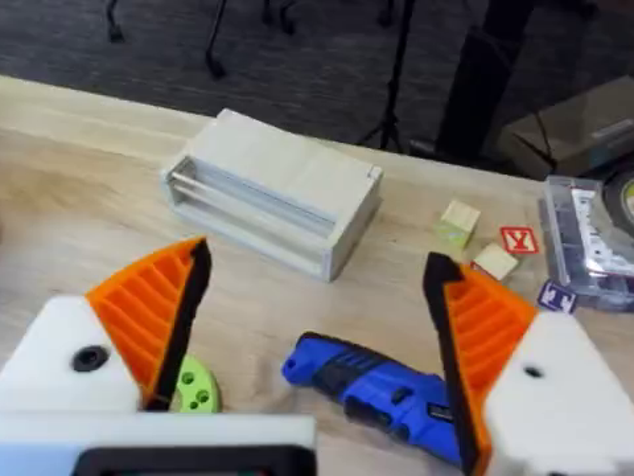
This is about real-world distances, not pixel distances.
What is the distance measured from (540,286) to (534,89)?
1925 millimetres

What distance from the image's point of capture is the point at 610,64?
7.280 feet

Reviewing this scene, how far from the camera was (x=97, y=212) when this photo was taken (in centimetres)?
49.0

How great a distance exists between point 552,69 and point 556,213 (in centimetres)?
204.5

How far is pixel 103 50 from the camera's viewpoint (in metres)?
2.208

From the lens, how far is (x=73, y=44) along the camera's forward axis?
87.92 inches

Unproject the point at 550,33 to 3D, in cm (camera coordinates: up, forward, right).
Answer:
(99.4, 235.5, 113.3)

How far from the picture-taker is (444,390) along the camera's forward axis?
35.2 centimetres

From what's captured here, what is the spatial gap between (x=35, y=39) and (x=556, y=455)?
2.754m

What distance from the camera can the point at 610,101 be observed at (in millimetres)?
1877

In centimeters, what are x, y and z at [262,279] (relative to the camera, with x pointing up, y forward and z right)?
(-3.8, 44.7, -5.1)

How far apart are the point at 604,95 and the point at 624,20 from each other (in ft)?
2.876

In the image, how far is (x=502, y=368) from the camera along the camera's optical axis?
0.420 ft

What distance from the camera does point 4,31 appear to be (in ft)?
7.519

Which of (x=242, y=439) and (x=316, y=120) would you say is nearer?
(x=242, y=439)

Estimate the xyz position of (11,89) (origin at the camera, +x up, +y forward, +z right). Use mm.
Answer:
(189, 603, -388)

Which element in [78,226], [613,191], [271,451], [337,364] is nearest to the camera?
[271,451]

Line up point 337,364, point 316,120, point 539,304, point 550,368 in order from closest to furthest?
point 550,368 < point 337,364 < point 539,304 < point 316,120

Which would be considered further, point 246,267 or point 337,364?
point 246,267

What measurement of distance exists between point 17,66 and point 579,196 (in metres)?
2.416

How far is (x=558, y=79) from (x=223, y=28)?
1.562m

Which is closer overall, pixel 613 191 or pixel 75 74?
pixel 613 191

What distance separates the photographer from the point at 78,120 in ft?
1.870
